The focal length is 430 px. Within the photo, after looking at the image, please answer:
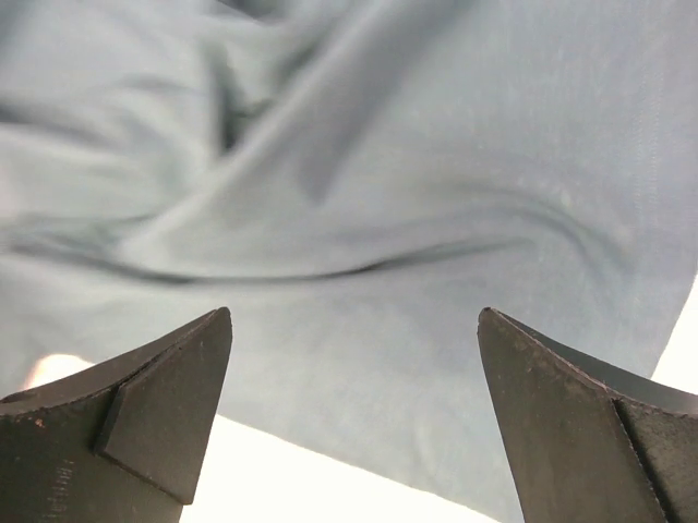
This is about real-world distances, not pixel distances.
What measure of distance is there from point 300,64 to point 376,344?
170 millimetres

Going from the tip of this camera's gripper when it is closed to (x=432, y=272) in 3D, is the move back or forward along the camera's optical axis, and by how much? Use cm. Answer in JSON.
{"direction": "forward", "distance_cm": 9.9}

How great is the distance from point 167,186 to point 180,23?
0.098m

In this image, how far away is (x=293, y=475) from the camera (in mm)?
314

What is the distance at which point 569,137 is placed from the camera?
0.212 metres

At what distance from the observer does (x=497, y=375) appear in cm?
12.8

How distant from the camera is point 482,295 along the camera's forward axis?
244 millimetres

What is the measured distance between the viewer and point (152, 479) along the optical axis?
0.303ft

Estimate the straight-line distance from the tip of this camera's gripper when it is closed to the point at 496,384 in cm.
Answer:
5.1

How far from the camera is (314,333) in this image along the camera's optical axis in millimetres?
279

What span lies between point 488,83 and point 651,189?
0.096 meters

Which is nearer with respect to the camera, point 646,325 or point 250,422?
point 646,325

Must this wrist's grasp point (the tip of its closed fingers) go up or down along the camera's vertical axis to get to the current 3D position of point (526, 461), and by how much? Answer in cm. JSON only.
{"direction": "down", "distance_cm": 3.1}

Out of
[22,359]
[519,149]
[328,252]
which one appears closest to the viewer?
[519,149]

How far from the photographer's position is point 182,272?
0.293 meters

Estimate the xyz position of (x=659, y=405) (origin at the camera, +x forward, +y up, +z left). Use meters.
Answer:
(0.065, -0.021, -0.046)

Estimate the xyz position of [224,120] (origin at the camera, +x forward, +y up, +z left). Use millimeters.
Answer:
(257, 89, 80)

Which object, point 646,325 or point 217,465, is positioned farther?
point 217,465

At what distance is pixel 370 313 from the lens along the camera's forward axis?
0.869 ft

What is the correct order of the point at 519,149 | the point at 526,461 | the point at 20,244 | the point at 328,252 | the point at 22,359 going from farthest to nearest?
1. the point at 22,359
2. the point at 20,244
3. the point at 328,252
4. the point at 519,149
5. the point at 526,461

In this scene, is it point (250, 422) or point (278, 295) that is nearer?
point (278, 295)

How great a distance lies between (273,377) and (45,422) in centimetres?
24.2

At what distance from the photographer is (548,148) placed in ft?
0.708

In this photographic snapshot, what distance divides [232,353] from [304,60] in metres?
0.195

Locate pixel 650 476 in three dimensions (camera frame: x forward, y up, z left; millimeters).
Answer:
(62, -31, -43)

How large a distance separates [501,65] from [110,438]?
22.1 cm

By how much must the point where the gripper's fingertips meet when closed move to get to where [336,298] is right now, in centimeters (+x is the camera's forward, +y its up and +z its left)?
(11.9, -0.1, 1.2)
